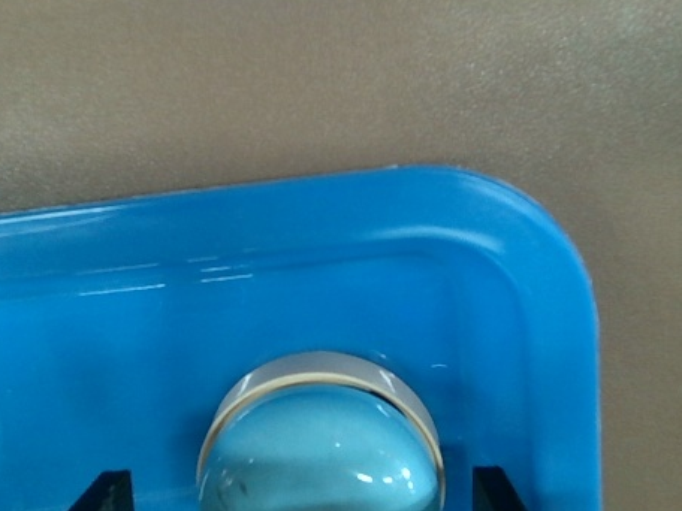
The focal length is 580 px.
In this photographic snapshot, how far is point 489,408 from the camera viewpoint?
14.0 cm

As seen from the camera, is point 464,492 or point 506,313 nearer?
point 506,313

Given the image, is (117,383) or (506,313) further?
(117,383)

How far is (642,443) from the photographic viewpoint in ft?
0.512

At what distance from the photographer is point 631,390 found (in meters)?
0.153

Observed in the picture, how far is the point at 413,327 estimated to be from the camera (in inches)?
5.83

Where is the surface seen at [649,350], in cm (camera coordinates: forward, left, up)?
(15.1, -8.1, -2.5)

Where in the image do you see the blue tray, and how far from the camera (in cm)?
(533, 251), 11.4 cm

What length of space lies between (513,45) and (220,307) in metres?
0.096

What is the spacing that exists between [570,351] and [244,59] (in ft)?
0.326

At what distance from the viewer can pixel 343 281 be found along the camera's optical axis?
0.146 metres

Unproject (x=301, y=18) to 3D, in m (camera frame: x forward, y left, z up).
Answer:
(0.137, 0.009, 0.056)

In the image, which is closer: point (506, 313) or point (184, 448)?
point (506, 313)

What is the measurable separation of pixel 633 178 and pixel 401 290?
0.207 ft

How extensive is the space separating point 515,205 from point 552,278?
0.055 feet

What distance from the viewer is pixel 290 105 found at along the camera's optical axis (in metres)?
0.141

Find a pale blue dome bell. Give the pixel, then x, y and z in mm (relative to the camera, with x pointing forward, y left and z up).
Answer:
(320,484), at (122, 4, -49)

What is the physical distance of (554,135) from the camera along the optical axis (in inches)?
5.53

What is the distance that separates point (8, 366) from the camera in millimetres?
156
